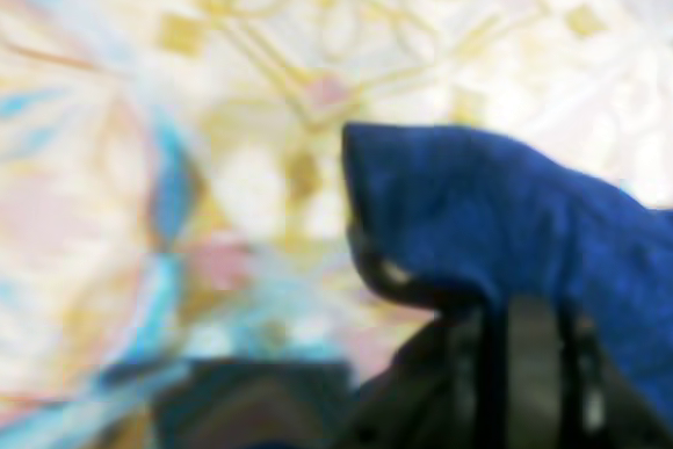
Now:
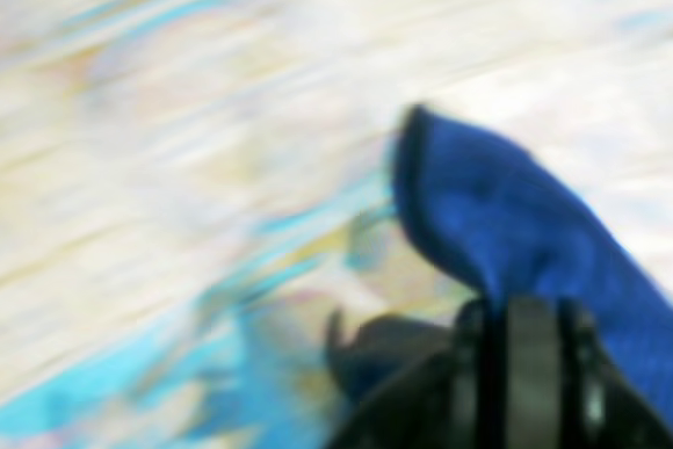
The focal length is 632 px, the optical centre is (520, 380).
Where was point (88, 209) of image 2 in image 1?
out of view
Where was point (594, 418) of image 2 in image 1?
on the gripper
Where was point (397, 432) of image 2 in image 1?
on the gripper
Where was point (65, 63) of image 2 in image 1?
out of view
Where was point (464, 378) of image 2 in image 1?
on the gripper
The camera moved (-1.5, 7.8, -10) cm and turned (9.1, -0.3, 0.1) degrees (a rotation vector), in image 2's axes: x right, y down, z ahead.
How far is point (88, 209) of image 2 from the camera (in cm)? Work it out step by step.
Same point in image 1: out of view, so can't triangulate
Estimated depth ≈ 19.4 cm
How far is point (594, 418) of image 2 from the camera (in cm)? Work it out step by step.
Same point in image 1: it moves with the camera, so can't triangulate
Estimated depth ≈ 9.2 cm
